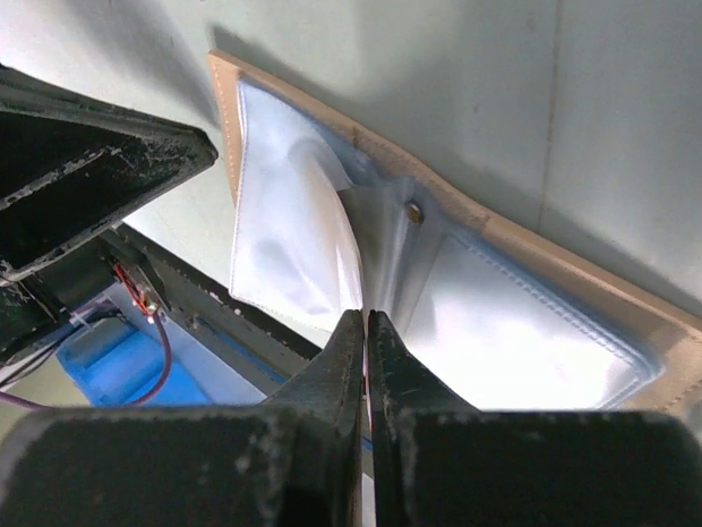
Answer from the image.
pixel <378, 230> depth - 14.3 cm
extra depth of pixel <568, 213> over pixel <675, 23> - 3.3 cm
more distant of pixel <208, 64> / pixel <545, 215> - pixel <208, 64>
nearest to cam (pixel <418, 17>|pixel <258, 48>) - pixel <418, 17>
